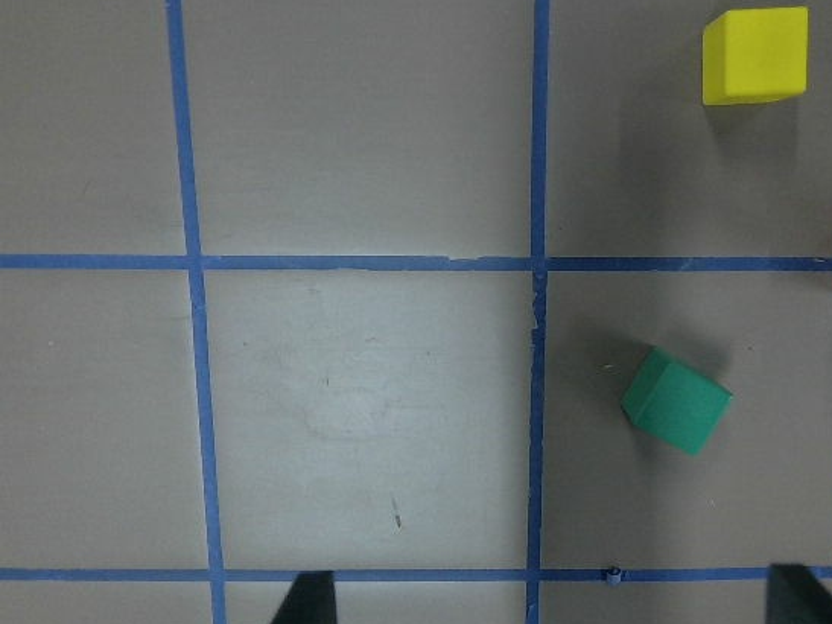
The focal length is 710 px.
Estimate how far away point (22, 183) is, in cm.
47.7
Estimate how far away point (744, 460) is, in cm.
52.4
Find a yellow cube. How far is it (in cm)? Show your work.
Pixel: (755, 49)
Opposite edges: (703, 55), (806, 55)
Size in the image = 806 - 703 = 103 px
True size ~ 6.2 cm
Distance from the camera = focal length * true size / size in the image = 710 * 6.2 / 103 = 42.7 cm
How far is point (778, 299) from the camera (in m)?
0.50
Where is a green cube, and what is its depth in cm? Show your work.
Pixel: (671, 402)
Opposite edges: (634, 379), (714, 427)
Size in the image = sqrt((714 - 634)**2 + (427 - 379)**2) = 93 px
True size ~ 6.2 cm
Distance from the camera = focal length * true size / size in the image = 710 * 6.2 / 93 = 47.3 cm
